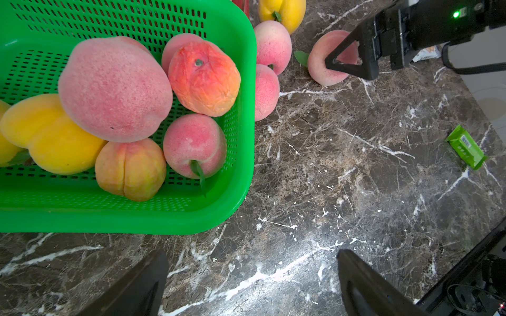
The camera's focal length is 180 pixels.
[request] Starting from the middle of the photo, should the arm slide right or left to avoid the green basket located at (46, 202)?
[reply] right
[request] Would cropping away the right half of the photo leave the part of the green basket located at (46, 202) in it?
[reply] yes
